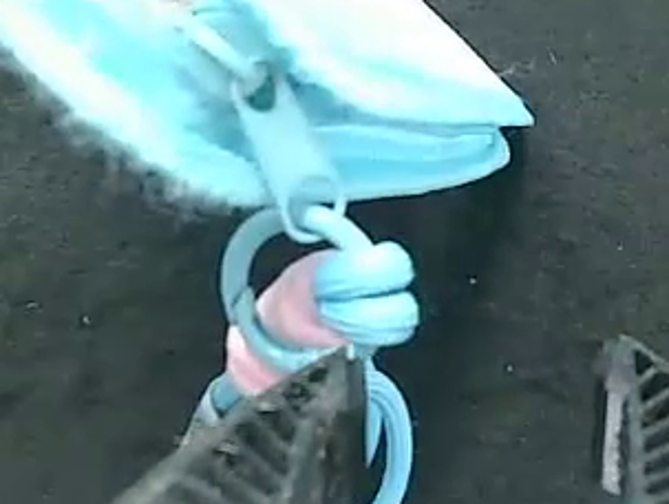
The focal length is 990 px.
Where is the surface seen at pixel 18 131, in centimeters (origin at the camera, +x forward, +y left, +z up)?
(25.3, 7.5, 2.9)

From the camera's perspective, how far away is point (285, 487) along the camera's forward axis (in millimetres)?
108

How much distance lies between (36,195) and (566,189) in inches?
5.20

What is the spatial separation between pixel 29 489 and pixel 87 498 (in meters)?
0.01

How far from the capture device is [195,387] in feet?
0.74

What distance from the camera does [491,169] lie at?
24.7cm

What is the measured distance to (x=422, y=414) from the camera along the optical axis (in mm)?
227

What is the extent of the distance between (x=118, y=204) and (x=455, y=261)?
0.08 meters

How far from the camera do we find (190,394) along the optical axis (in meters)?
0.22

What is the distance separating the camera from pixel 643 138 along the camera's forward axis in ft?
0.90

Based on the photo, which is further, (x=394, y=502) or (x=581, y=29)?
(x=581, y=29)

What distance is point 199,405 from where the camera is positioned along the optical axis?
22.2 cm

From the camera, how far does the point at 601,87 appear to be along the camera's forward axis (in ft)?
0.93

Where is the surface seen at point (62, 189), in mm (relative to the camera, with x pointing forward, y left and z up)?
(247, 63, 15)

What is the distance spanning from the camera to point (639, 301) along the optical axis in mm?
248

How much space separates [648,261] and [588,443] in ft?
0.18

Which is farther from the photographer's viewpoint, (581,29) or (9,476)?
(581,29)

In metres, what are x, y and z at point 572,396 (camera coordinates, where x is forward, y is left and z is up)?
(0.233, -0.056, -0.035)

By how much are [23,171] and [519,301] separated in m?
0.12

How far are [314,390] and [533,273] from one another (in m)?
0.13
